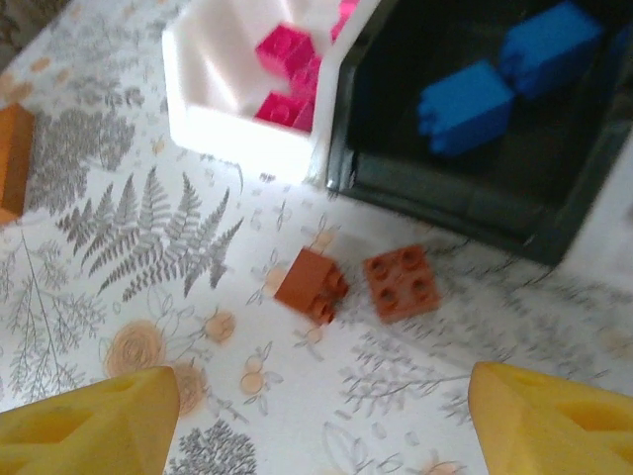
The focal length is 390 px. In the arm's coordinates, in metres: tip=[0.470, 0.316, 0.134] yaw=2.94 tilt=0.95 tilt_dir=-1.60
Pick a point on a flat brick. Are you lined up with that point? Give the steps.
Flat brick: pixel (401, 285)
Going straight down, the gripper lands at: (376, 414)
Offset right in the picture ≈ 0.020 m
Offset up in the picture ≈ 0.057 m
Picture right, in the arm's axes = (cos(yaw), sin(yaw)) = (cos(2.94), sin(2.94)) = (-0.980, 0.200)
Picture up, in the arm's axes = (-sin(yaw), cos(yaw)) = (-0.200, -0.980)
Move = offset right · picture right + offset up · picture up = 0.020 · (-0.980, 0.200) + 0.057 · (-0.200, -0.980) = (-0.031, -0.052) m
New position = tip + move = (0.470, 0.316) + (-0.031, -0.052) = (0.439, 0.264) m
Distance to move = √((-0.031)² + (-0.052)²) = 0.061 m
Lined up (within 0.02 m)? 0.061 ≥ 0.02, so no
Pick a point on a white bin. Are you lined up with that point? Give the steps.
White bin: pixel (227, 139)
Going straight down, the gripper lands at: (376, 414)
Offset right in the picture ≈ -0.074 m
Offset up in the picture ≈ 0.157 m
Picture right, in the arm's axes = (cos(yaw), sin(yaw)) = (cos(2.94), sin(2.94)) = (-0.980, 0.200)
Picture up, in the arm's axes = (-sin(yaw), cos(yaw)) = (-0.200, -0.980)
Move = offset right · picture right + offset up · picture up = -0.074 · (-0.980, 0.200) + 0.157 · (-0.200, -0.980) = (0.041, -0.169) m
New position = tip + move = (0.470, 0.316) + (0.041, -0.169) = (0.511, 0.147) m
Distance to move = √(0.041² + (-0.169)²) = 0.174 m
Lined up (within 0.02 m)? 0.174 ≥ 0.02, so no
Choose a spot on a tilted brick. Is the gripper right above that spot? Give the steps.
Tilted brick: pixel (312, 285)
Going straight down, the gripper lands at: (376, 414)
Offset right in the picture ≈ -0.023 m
Offset up in the picture ≈ 0.058 m
Picture right, in the arm's axes = (cos(yaw), sin(yaw)) = (cos(2.94), sin(2.94)) = (-0.980, 0.200)
Picture up, in the arm's axes = (-sin(yaw), cos(yaw)) = (-0.200, -0.980)
Move = offset right · picture right + offset up · picture up = -0.023 · (-0.980, 0.200) + 0.058 · (-0.200, -0.980) = (0.011, -0.061) m
New position = tip + move = (0.470, 0.316) + (0.011, -0.061) = (0.481, 0.255) m
Distance to move = √(0.011² + (-0.061)²) = 0.062 m
Lined up (within 0.02 m)? 0.062 ≥ 0.02, so no
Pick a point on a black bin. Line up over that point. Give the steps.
Black bin: pixel (445, 193)
Going straight down, the gripper lands at: (376, 414)
Offset right in the picture ≈ 0.046 m
Offset up in the picture ≈ 0.093 m
Picture right, in the arm's axes = (cos(yaw), sin(yaw)) = (cos(2.94), sin(2.94)) = (-0.980, 0.200)
Picture up, in the arm's axes = (-sin(yaw), cos(yaw)) = (-0.200, -0.980)
Move = offset right · picture right + offset up · picture up = 0.046 · (-0.980, 0.200) + 0.093 · (-0.200, -0.980) = (-0.064, -0.082) m
New position = tip + move = (0.470, 0.316) + (-0.064, -0.082) = (0.406, 0.234) m
Distance to move = √((-0.064)² + (-0.082)²) = 0.104 m
Already lined up (within 0.02 m)? 0.104 ≥ 0.02, so no
